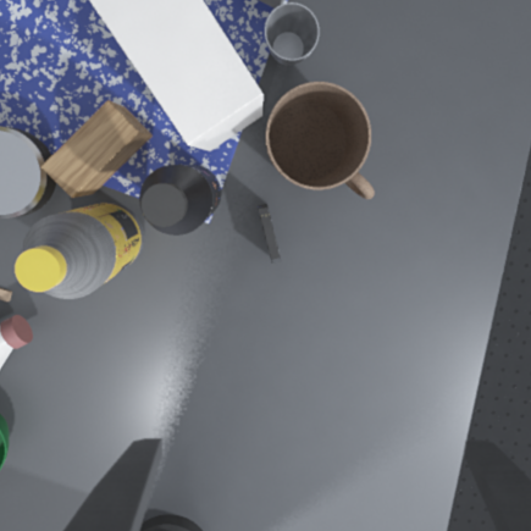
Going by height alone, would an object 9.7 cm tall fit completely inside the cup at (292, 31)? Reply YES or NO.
NO.

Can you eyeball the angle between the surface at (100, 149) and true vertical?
90 deg.

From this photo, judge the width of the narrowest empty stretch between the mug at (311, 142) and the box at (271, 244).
3.2 cm.

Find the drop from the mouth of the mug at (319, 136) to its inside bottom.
10.5 cm.

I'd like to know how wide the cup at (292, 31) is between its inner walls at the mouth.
4.4 cm.

